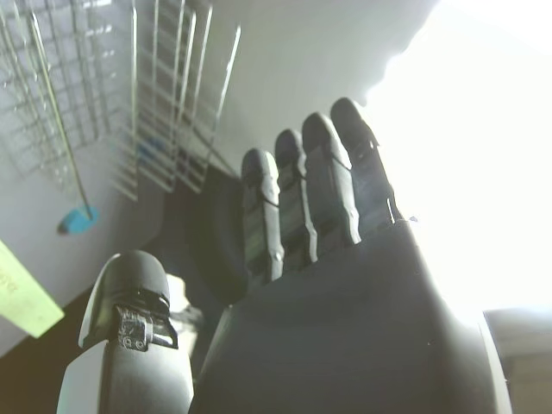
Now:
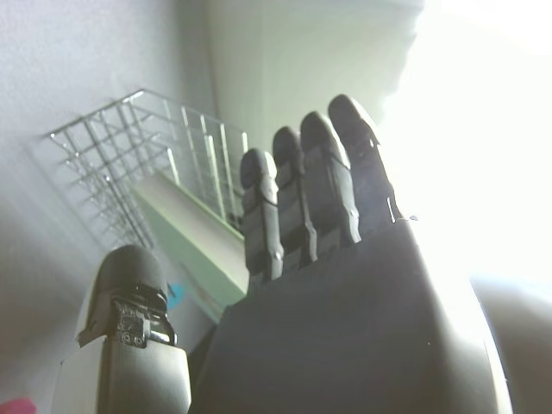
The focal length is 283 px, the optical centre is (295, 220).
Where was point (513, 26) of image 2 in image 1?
[532, 27]
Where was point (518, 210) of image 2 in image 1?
[460, 208]
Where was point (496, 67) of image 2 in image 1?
[500, 64]
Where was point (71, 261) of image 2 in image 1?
out of view
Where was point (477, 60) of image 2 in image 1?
[487, 50]
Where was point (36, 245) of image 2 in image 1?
out of view
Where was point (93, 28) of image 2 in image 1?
out of view
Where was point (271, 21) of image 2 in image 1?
out of view
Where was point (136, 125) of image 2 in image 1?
out of view
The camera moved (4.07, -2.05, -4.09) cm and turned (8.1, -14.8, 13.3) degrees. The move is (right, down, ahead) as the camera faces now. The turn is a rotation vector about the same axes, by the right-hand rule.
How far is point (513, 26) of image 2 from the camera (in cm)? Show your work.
In image 1: (532, 27)
Lens distortion: too large to triangulate
Estimated depth ≈ 30.1 cm
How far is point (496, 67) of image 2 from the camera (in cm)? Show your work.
In image 1: (500, 64)
Lens distortion: small
Without the rotation = (500, 64) rotated by (-8.1, 14.8, -13.3) degrees = (564, 27)
Shift in x = 564 - 496 = 68 px
Pixels from centre = 564 - 295 = 269 px
Depth = (focal length · move right - pixels from centre · move ahead) / shift = (283 · 4.07 - 269 · (-4.09)) / 68 = (1151.81 - (-1100.21)) / 68 = 2252.02 / 68 = 33.1 cm
